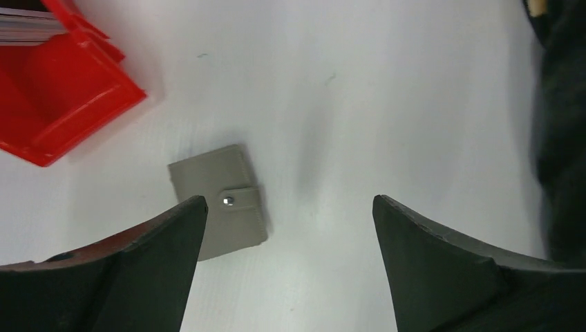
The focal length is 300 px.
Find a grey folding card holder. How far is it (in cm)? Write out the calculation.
Pixel: (212, 176)
Endpoints: (205, 154), (235, 250)
Span in pixels = sqrt((235 - 205)^2 + (250 - 154)^2) = 101 px
Real span: about 10.6 cm
Distance = focal length * real span / span in pixels = 300 * 10.6 / 101 = 31.5 cm
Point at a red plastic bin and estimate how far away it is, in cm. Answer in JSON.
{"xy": [68, 89], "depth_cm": 30.2}
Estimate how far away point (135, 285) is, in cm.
8.3
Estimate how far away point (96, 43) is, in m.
0.23
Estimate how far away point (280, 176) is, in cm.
32.1
